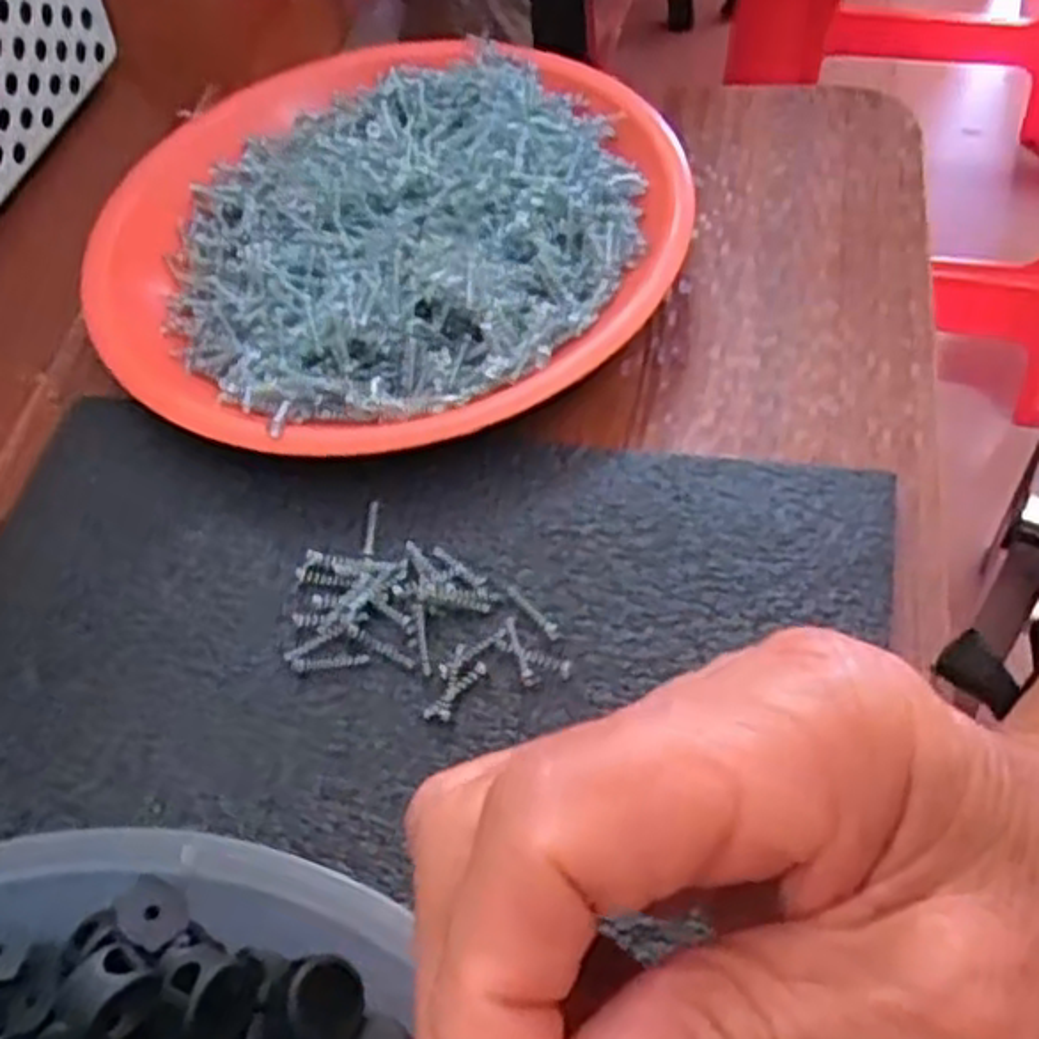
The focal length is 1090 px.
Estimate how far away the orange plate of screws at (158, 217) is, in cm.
36.0
